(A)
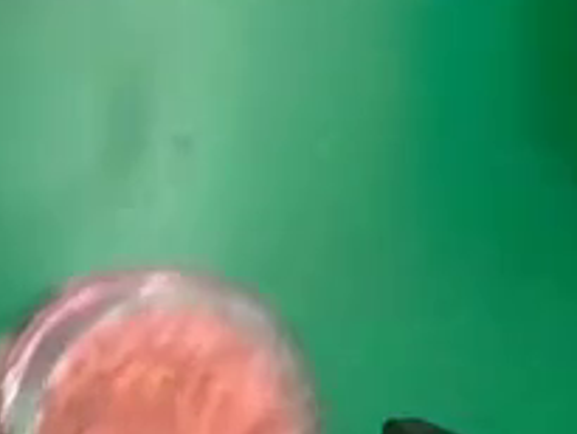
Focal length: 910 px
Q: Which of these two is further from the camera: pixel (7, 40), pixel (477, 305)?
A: pixel (477, 305)
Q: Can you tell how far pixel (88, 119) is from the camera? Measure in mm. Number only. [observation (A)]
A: 155
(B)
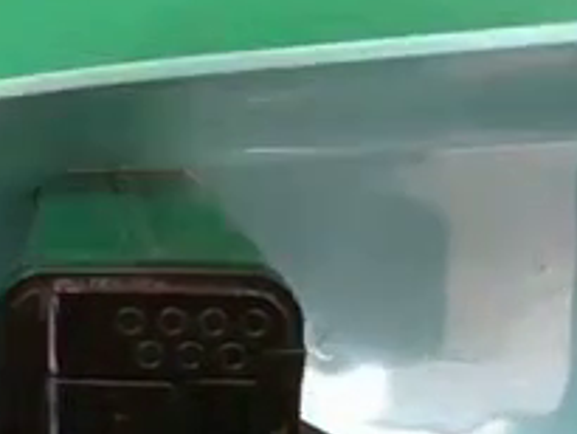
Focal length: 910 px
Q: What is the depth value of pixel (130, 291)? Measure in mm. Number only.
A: 86
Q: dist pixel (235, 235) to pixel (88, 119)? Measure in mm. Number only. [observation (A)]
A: 32
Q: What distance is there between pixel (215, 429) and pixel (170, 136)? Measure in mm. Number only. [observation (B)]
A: 85
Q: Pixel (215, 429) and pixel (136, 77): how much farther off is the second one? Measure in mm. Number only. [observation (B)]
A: 28
